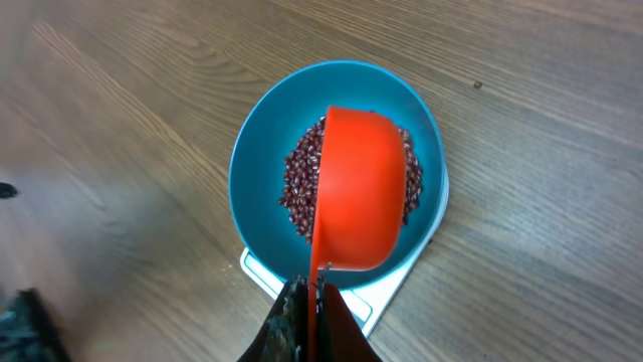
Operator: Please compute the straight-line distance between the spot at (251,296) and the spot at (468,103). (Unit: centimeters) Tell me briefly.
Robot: Just about 29.7 centimeters.
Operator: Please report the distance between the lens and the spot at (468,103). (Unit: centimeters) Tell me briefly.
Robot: Roughly 29.5 centimeters.
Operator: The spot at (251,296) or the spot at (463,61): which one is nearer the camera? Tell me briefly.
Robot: The spot at (463,61) is nearer.
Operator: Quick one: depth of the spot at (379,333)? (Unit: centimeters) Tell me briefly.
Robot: That's 29.9 centimeters.
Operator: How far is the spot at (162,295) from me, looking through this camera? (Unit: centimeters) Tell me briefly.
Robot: It's 41.7 centimeters away.
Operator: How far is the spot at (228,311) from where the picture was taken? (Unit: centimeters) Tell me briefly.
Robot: Maybe 37.1 centimeters.
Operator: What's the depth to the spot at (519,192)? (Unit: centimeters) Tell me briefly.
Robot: It's roughly 26.8 centimeters from the lens.
